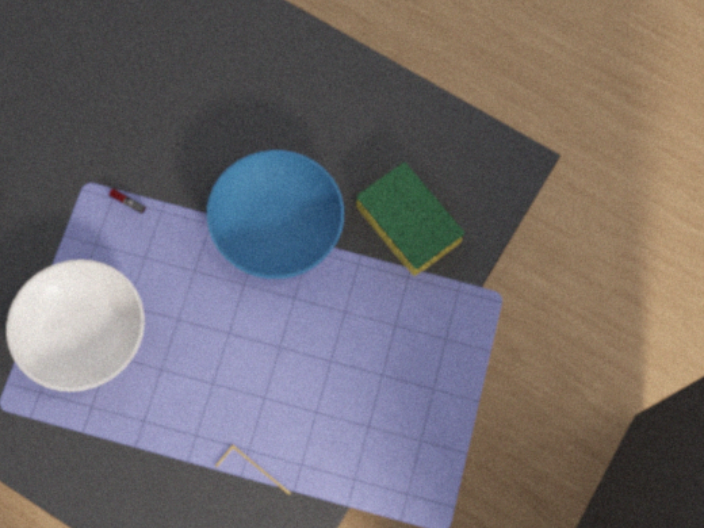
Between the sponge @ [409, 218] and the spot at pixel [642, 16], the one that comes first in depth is the sponge @ [409, 218].
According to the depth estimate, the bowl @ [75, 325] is 1116 millimeters from the camera.
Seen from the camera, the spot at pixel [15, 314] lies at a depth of 1091 millimeters.
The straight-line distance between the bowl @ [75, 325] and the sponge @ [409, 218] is 385 millimeters.
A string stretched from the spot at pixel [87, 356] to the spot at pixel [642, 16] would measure 1526 millimeters.
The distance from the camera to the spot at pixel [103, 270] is 1109 millimeters.
